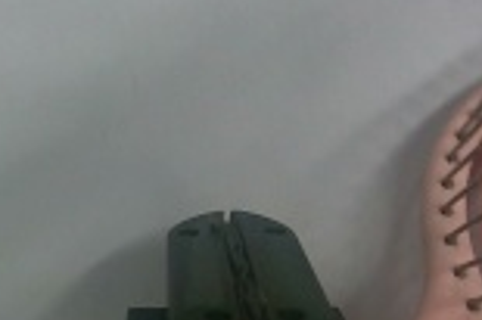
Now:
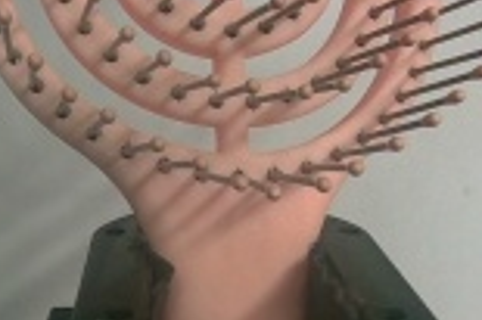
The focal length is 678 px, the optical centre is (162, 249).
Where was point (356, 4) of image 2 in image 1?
moved
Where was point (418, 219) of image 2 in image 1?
out of view
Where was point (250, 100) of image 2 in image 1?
moved
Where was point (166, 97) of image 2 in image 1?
moved
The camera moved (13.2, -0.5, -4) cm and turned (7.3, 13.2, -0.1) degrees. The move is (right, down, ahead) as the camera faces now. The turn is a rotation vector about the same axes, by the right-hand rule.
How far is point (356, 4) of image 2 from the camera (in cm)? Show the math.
In image 1: it moved, so can't triangulate
Depth ≈ 8.7 cm
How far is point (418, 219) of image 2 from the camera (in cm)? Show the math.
In image 1: out of view, so can't triangulate
Depth ≈ 19.1 cm
